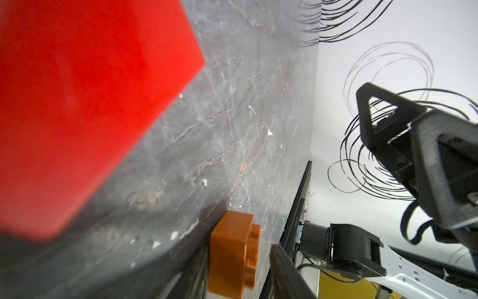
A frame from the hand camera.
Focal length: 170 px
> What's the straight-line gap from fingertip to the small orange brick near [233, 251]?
0.5 in.
